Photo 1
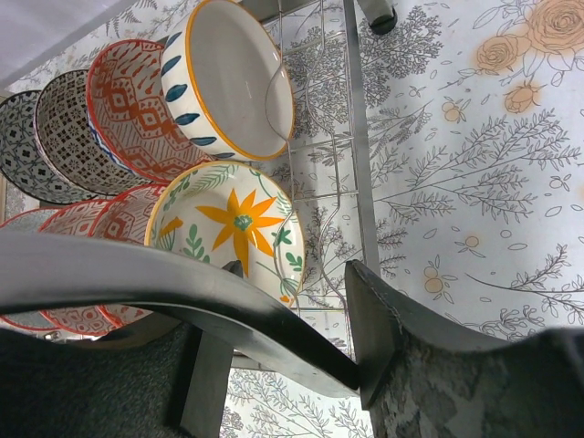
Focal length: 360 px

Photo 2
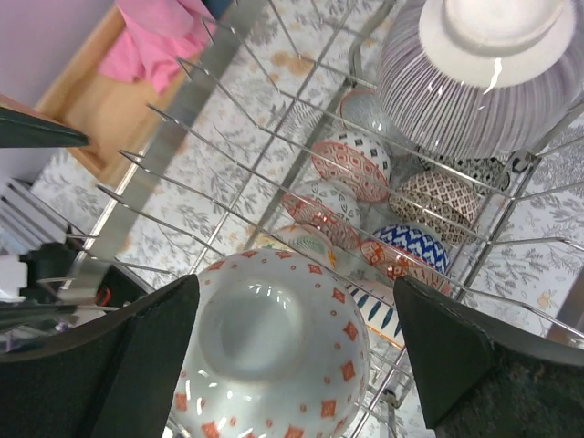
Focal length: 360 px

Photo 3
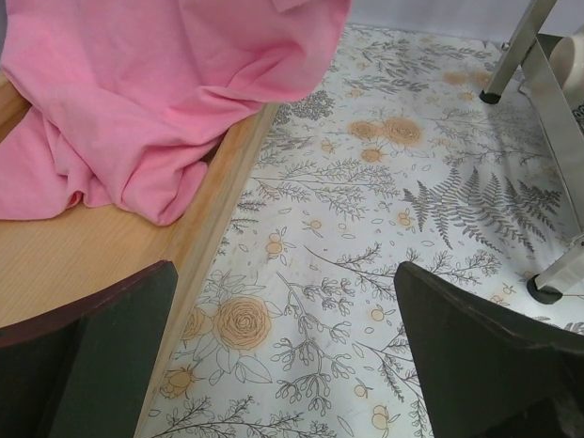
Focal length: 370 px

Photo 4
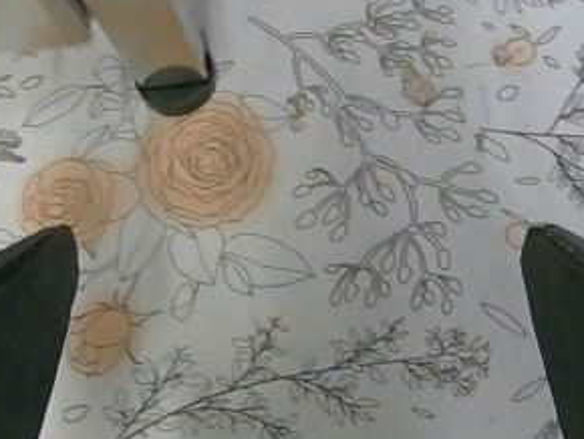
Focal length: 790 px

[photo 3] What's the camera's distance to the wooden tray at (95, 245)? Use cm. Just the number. 27.3
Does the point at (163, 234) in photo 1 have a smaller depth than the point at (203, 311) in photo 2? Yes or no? no
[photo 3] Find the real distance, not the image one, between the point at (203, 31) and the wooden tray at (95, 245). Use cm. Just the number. 18.0
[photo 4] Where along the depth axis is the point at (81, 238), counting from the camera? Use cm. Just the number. 22.5
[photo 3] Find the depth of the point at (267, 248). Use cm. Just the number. 29.1
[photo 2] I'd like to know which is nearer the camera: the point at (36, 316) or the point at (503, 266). point at (36, 316)
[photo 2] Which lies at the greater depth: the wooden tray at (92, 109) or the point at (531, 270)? wooden tray at (92, 109)
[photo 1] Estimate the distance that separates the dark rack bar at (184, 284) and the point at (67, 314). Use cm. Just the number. 24.8
